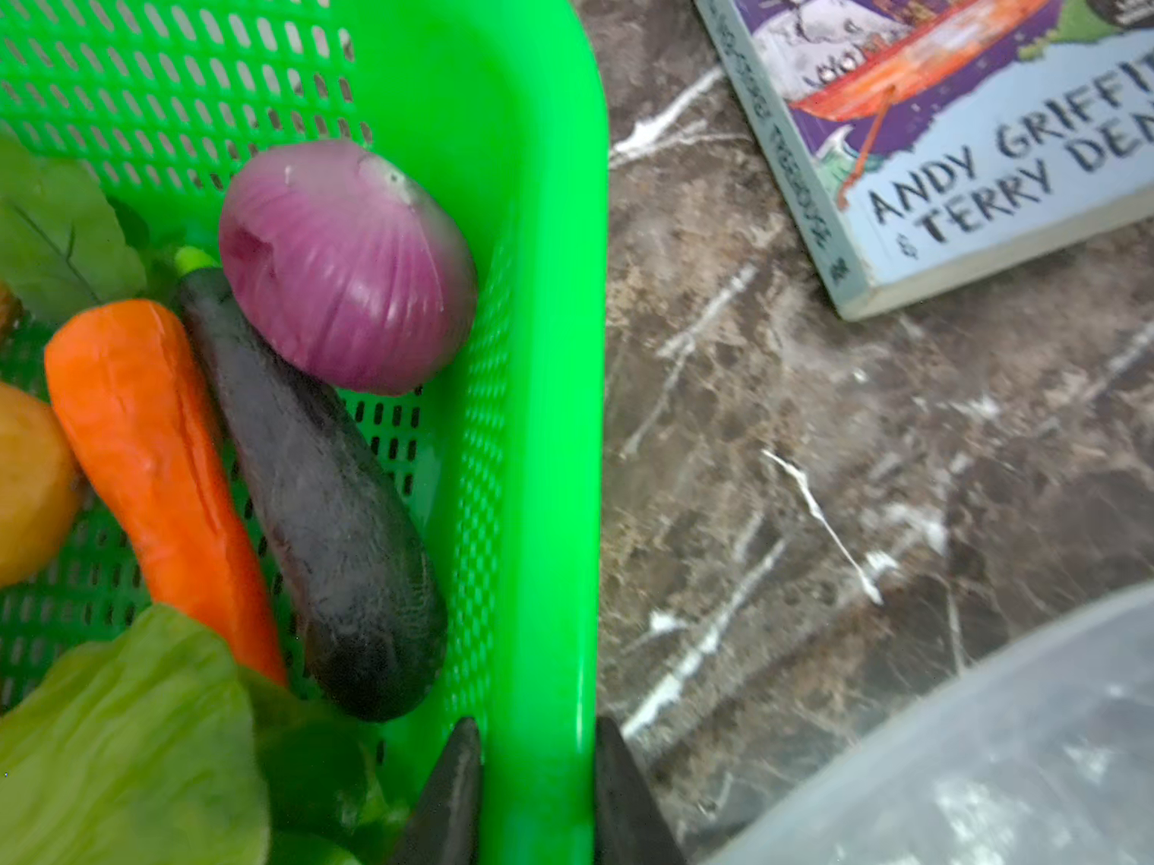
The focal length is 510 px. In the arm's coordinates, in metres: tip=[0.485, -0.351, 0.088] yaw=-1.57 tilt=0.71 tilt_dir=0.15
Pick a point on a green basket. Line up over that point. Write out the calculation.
Green basket: pixel (159, 89)
Spot straight below the gripper: (528, 749)
Error right in the image: about -0.109 m
Error up in the image: about 0.160 m
Image right, in the arm's axes = (cos(yaw), sin(yaw)) = (cos(-1.57), sin(-1.57)) = (0.001, -1.000)
Image up, in the arm's axes = (-sin(yaw), cos(yaw)) = (1.000, 0.001)
Move = error right * image right + error up * image up = -0.109 * (0.001, -1.000) + 0.160 * (1.000, 0.001) = (0.160, 0.109) m
Goal = tip + move = (0.485, -0.351) + (0.160, 0.109) = (0.645, -0.242) m
Distance to move = sqrt(0.160^2 + 0.109^2) = 0.194 m
Lined up to begin with (within 0.02 m)? 0.194 >= 0.02, so no
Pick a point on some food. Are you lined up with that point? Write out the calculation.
Food: pixel (346, 257)
Spot straight below the gripper: (528, 749)
Error right in the image: about -0.047 m
Error up in the image: about 0.103 m
Image right, in the arm's axes = (cos(yaw), sin(yaw)) = (cos(-1.57), sin(-1.57)) = (0.001, -1.000)
Image up, in the arm's axes = (-sin(yaw), cos(yaw)) = (1.000, 0.001)
Move = error right * image right + error up * image up = -0.047 * (0.001, -1.000) + 0.103 * (1.000, 0.001) = (0.103, 0.047) m
Goal = tip + move = (0.485, -0.351) + (0.103, 0.047) = (0.588, -0.304) m
Distance to move = sqrt(0.103^2 + 0.047^2) = 0.113 m
Lined up (within 0.02 m)? 0.113 >= 0.02, so no
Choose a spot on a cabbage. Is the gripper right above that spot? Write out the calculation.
Cabbage: pixel (103, 802)
Spot straight below the gripper: (528, 749)
Error right in the image: about -0.077 m
Error up in the image: about -0.008 m
Image right, in the arm's axes = (cos(yaw), sin(yaw)) = (cos(-1.57), sin(-1.57)) = (0.001, -1.000)
Image up, in the arm's axes = (-sin(yaw), cos(yaw)) = (1.000, 0.001)
Move = error right * image right + error up * image up = -0.077 * (0.001, -1.000) + (-0.008) * (1.000, 0.001) = (-0.008, 0.077) m
Goal = tip + move = (0.485, -0.351) + (-0.008, 0.077) = (0.477, -0.274) m
Distance to move = sqrt((-0.008)^2 + 0.077^2) = 0.077 m
Lined up (within 0.02 m)? 0.077 >= 0.02, so no
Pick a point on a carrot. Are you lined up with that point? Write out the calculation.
Carrot: pixel (128, 387)
Spot straight below the gripper: (528, 749)
Error right in the image: about -0.115 m
Error up in the image: about 0.079 m
Image right, in the arm's axes = (cos(yaw), sin(yaw)) = (cos(-1.57), sin(-1.57)) = (0.001, -1.000)
Image up, in the arm's axes = (-sin(yaw), cos(yaw)) = (1.000, 0.001)
Move = error right * image right + error up * image up = -0.115 * (0.001, -1.000) + 0.079 * (1.000, 0.001) = (0.079, 0.115) m
Goal = tip + move = (0.485, -0.351) + (0.079, 0.115) = (0.564, -0.236) m
Distance to move = sqrt(0.079^2 + 0.115^2) = 0.140 m
Lined up (within 0.02 m)? 0.140 >= 0.02, so no
